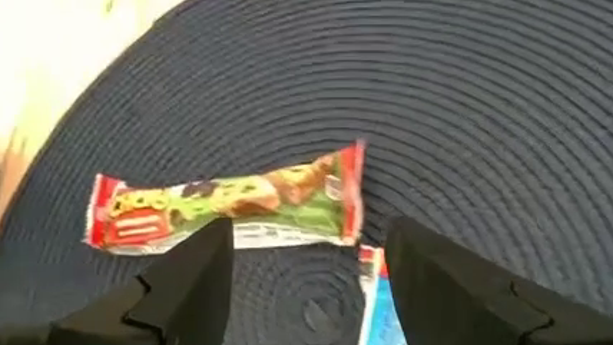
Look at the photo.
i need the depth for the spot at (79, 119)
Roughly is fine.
26 cm
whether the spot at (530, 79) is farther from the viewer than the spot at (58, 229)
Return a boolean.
false
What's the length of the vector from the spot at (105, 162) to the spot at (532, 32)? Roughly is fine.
22 cm
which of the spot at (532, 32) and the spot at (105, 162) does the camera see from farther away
the spot at (105, 162)
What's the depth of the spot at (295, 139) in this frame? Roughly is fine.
22 cm
